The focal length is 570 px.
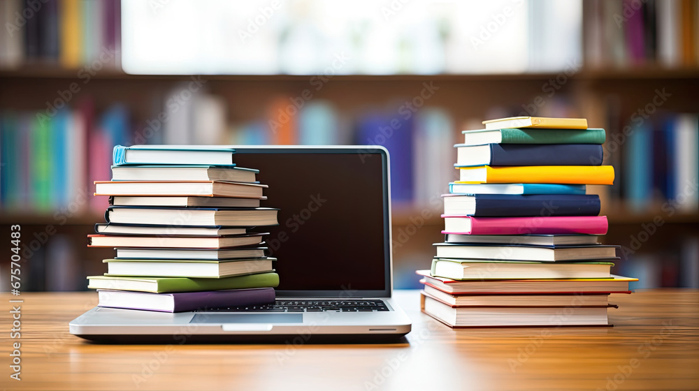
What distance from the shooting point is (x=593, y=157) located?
825 millimetres

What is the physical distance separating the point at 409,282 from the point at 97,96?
1.34 meters

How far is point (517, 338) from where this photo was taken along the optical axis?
737mm

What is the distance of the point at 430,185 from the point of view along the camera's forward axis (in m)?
2.00

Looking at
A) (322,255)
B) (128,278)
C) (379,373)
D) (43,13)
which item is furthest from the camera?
(43,13)

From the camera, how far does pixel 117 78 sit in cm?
206

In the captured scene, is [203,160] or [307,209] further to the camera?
[307,209]

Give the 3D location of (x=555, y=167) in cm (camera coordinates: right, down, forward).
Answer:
(30, -4, 82)

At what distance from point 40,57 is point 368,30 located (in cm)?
114

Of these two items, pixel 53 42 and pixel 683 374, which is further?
pixel 53 42

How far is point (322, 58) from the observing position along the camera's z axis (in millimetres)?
2020

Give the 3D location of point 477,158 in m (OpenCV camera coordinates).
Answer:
(0.19, -0.06, 0.84)

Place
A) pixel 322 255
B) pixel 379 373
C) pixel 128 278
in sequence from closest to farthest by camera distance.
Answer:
1. pixel 379 373
2. pixel 128 278
3. pixel 322 255

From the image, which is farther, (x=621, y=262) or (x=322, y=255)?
(x=621, y=262)

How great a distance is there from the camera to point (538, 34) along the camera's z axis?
6.73 ft

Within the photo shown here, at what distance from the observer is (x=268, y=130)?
204cm

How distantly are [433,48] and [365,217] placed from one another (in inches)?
47.8

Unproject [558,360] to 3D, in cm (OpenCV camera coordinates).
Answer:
(23, 19, 64)

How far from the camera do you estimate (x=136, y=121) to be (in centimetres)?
207

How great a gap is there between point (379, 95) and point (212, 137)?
2.11 feet

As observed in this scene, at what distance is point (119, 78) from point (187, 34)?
300 millimetres

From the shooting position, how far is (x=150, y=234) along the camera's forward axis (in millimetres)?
785

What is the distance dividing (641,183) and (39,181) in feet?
6.87
